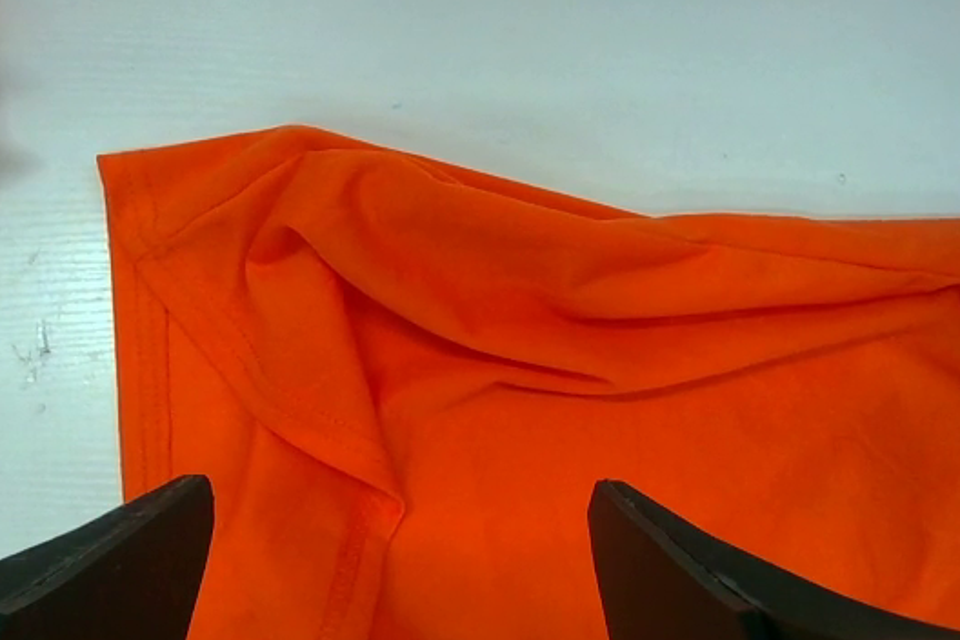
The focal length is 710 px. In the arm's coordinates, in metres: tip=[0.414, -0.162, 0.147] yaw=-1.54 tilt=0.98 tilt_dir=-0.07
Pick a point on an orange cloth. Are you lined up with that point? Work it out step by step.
Orange cloth: pixel (404, 351)
Spot straight below the gripper: (363, 487)
Gap right in the image: about 0.016 m
Gap up in the image: about 0.052 m
Image right, in the arm's axes = (cos(yaw), sin(yaw)) = (cos(-1.54), sin(-1.54)) = (0.031, -1.000)
Image up, in the arm's axes = (-sin(yaw), cos(yaw)) = (1.000, 0.031)
Move = gap right * image right + gap up * image up = 0.016 * (0.031, -1.000) + 0.052 * (1.000, 0.031) = (0.052, -0.014) m
New position = tip + move = (0.414, -0.162) + (0.052, -0.014) = (0.466, -0.176) m
Length of the move = sqrt(0.052^2 + (-0.014)^2) = 0.054 m
Lined up (within 0.02 m)? 0.054 >= 0.02, so no
